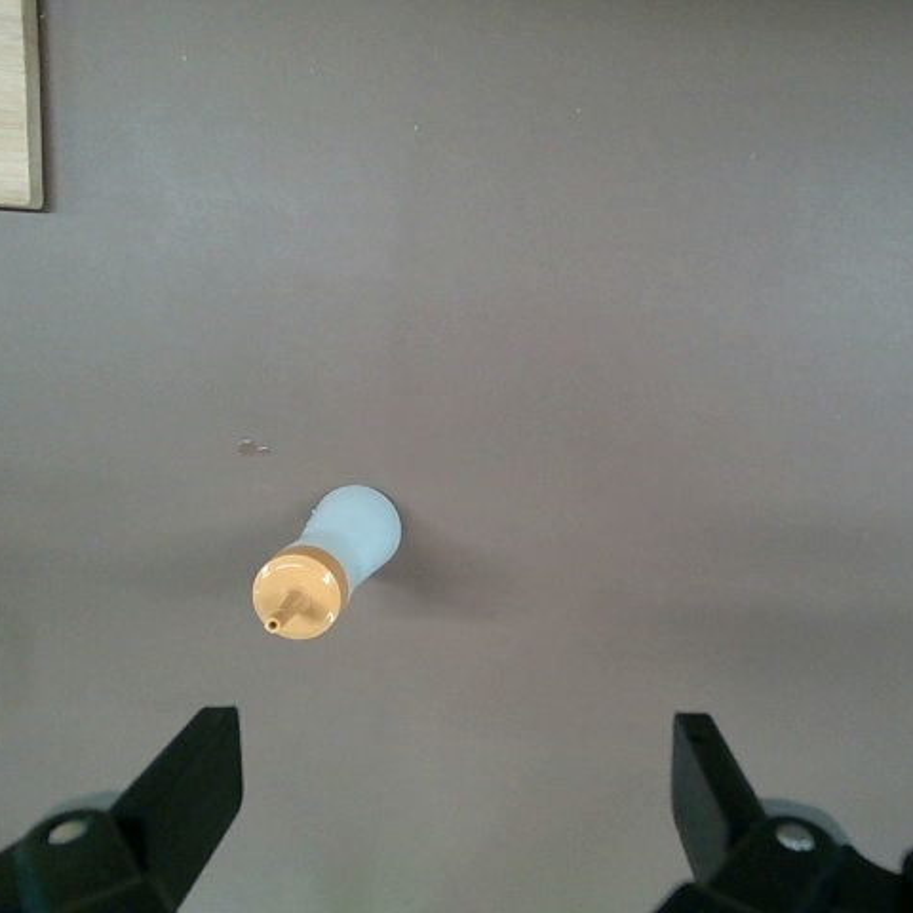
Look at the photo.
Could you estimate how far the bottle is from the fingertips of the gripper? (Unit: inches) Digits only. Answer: 11.3
